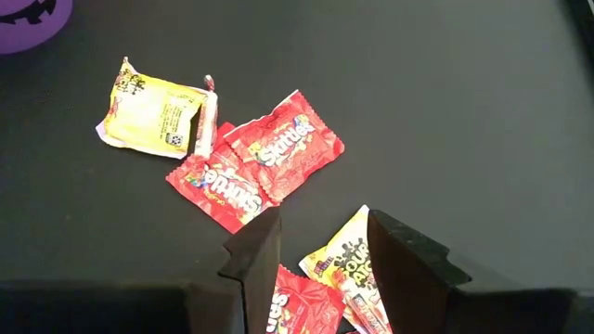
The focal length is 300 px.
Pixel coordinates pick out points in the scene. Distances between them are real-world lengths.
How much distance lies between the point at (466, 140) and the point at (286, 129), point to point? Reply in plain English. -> Measured in 3D, the distance from the point at (466, 140) to the point at (286, 129) is 17.9 cm.
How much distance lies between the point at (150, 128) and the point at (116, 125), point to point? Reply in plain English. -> Measured in 3D, the distance from the point at (150, 128) to the point at (116, 125) is 2.7 cm.
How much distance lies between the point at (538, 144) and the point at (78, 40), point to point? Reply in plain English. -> Measured in 3D, the distance from the point at (538, 144) to the point at (78, 40) is 45.4 cm.
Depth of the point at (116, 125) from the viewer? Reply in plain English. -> The distance from the camera to the point at (116, 125) is 23.8 cm.
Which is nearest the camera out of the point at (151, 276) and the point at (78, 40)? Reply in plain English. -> Weighing the point at (151, 276) against the point at (78, 40) for camera distance, the nearer is the point at (151, 276).
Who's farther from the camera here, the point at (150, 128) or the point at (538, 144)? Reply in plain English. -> Of the point at (150, 128) and the point at (538, 144), the camera is farther from the point at (538, 144).
